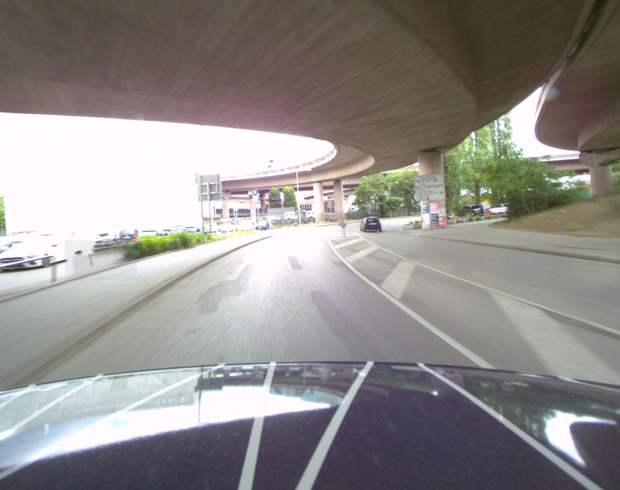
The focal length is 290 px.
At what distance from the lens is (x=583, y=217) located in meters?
19.4

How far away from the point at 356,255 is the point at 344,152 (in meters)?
28.0

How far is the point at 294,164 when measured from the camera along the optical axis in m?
59.3

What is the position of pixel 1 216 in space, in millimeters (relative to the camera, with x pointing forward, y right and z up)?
(59988, -74587, 6445)

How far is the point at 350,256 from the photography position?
39.7 feet

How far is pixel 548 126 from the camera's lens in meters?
36.4

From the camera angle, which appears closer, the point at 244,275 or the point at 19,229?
the point at 244,275

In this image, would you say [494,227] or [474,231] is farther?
[494,227]

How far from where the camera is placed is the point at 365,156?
39570 millimetres

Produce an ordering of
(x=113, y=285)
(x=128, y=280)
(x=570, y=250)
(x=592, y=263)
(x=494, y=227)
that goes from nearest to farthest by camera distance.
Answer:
(x=113, y=285) → (x=128, y=280) → (x=592, y=263) → (x=570, y=250) → (x=494, y=227)

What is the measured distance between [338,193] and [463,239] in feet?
157

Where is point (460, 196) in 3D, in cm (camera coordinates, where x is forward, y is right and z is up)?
(5424, 2599, 872)

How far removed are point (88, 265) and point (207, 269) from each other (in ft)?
26.3

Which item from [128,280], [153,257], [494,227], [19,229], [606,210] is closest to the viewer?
[128,280]

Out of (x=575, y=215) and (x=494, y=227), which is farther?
(x=494, y=227)

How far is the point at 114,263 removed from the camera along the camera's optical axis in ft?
43.4

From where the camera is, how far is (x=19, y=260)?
11323 millimetres

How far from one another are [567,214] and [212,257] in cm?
2292

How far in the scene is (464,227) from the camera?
26835 millimetres

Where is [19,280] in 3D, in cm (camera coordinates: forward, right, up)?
(986, -1117, -139)

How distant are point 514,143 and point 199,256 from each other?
69733 mm

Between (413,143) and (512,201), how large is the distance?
11.7 m

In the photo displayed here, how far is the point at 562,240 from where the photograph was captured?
14.3 m
